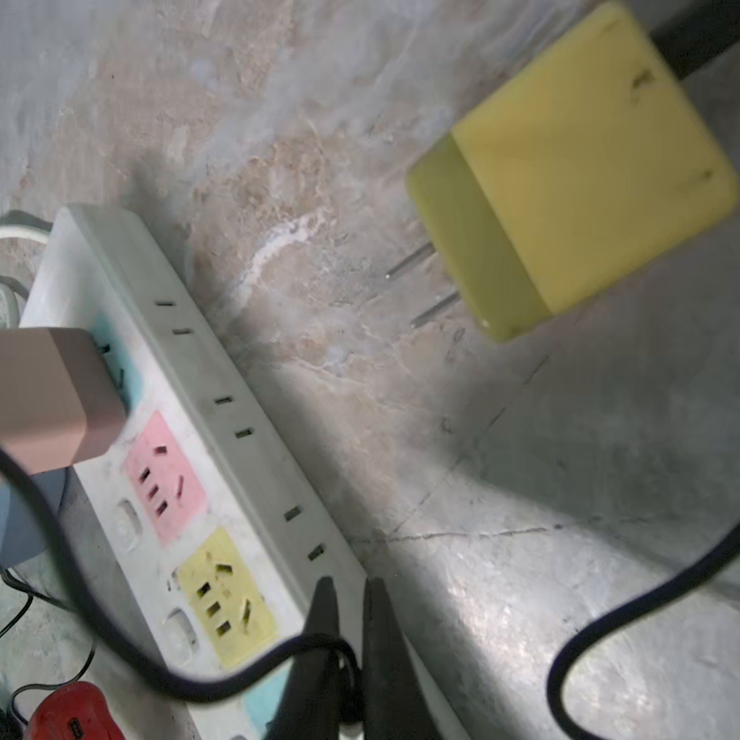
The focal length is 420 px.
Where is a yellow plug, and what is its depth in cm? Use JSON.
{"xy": [576, 174], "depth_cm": 7.2}
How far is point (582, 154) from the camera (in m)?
0.071
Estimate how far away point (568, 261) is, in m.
0.073
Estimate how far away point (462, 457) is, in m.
0.115
